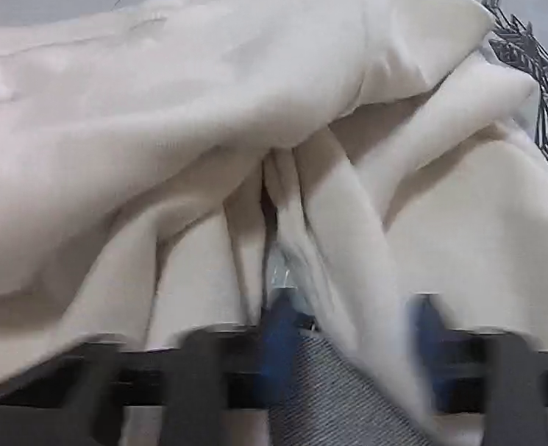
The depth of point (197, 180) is 15.8 cm.
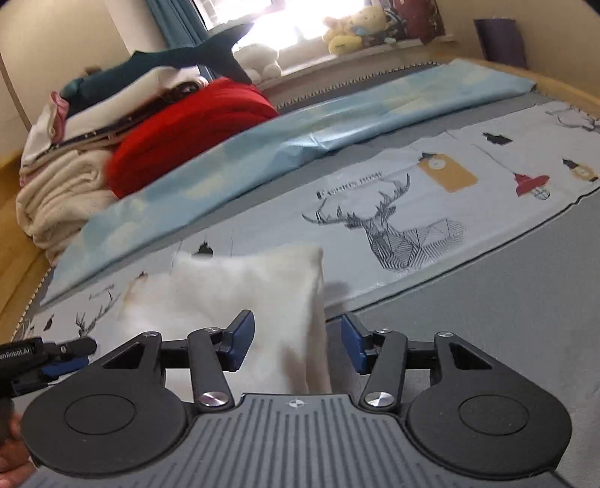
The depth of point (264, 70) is 106.3 cm.
